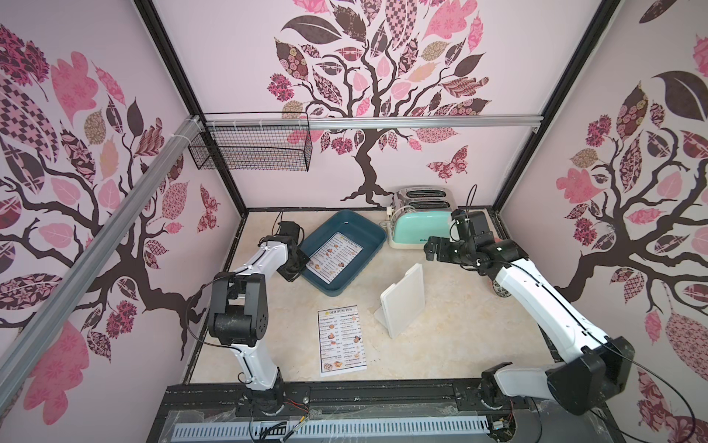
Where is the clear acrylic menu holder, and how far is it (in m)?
(402, 302), 0.755 m
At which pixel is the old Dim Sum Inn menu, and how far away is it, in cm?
(340, 337), 87.1 cm
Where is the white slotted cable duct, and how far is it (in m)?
(481, 423), 0.719 m
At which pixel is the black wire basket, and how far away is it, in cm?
(250, 143), 96.7 cm
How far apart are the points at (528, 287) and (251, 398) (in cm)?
66.7
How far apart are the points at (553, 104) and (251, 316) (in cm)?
109.8
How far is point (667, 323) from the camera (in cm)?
59.3
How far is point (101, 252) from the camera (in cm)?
54.9
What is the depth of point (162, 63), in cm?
77.1
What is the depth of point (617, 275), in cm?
70.4
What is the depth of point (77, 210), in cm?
53.4
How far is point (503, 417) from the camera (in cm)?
74.4
